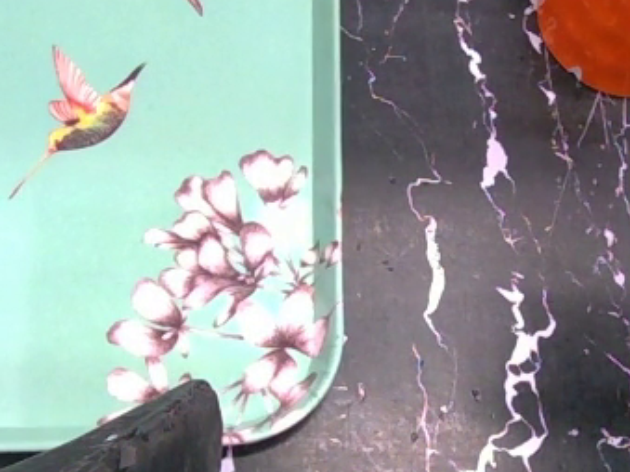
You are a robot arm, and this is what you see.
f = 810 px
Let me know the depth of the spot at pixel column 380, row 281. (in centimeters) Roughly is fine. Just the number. 37
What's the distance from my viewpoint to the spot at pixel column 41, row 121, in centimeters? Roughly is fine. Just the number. 38
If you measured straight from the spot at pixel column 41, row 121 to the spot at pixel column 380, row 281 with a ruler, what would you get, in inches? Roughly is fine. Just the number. 6
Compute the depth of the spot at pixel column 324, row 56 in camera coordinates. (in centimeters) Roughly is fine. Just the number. 41
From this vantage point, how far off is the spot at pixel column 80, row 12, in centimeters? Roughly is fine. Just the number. 40
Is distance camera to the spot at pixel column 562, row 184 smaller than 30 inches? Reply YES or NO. YES
